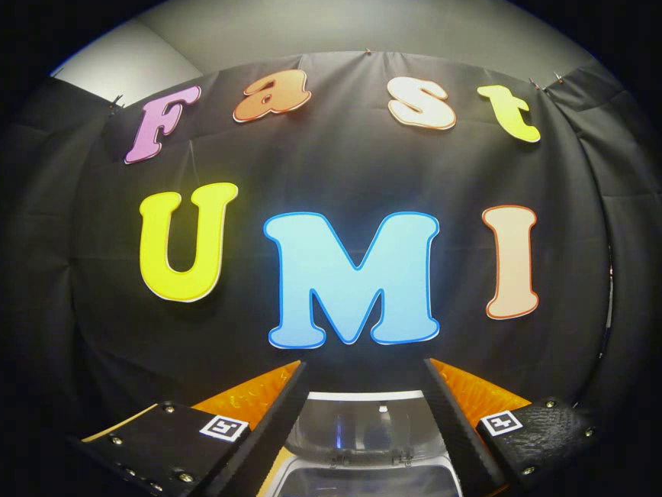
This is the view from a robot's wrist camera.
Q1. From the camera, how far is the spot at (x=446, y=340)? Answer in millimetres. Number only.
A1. 430

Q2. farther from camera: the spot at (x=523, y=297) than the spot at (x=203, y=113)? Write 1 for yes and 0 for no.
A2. 0

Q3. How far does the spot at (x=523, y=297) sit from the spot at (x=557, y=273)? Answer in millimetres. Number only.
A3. 145

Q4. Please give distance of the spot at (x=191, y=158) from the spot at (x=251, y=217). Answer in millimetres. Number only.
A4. 279

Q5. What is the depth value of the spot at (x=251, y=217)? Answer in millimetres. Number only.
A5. 482

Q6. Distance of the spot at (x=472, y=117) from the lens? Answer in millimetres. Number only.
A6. 478

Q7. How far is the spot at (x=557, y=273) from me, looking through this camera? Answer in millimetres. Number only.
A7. 417

